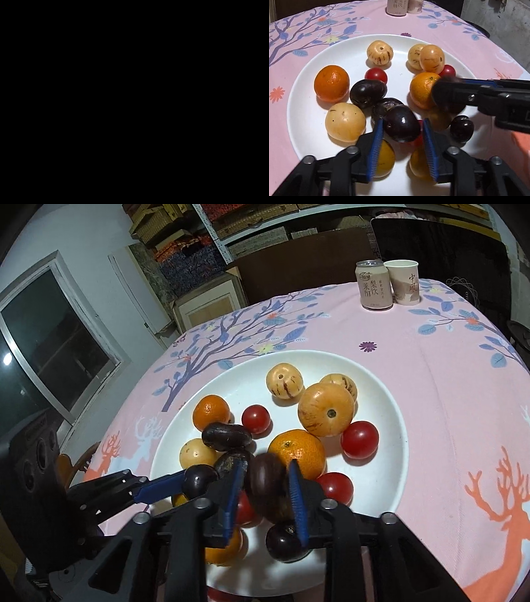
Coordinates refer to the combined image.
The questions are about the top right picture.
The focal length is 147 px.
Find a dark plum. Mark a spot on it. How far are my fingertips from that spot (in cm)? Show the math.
Where the fingertips would meet: at (402, 124), depth ≈ 13.1 cm
Dark plum: at (402, 124), depth ≈ 11.0 cm
Forward = object depth - fingertip depth = 11.0 - 13.1 = -2.1 cm
Right of the fingertips ≈ 0.0 cm
Down from the fingertips ≈ -0.6 cm
Distance = √(forward² + right² + down²) = √((-2.1)² + 0.0² + (-0.6)²) = 2.2 cm
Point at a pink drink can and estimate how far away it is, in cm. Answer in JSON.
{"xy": [397, 0], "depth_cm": 38.4}
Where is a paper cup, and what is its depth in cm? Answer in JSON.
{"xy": [416, 0], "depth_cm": 41.8}
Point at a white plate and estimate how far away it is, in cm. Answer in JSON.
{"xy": [309, 101], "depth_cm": 16.0}
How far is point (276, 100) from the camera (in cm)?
16.3
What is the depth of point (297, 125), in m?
0.121
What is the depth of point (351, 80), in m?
0.207
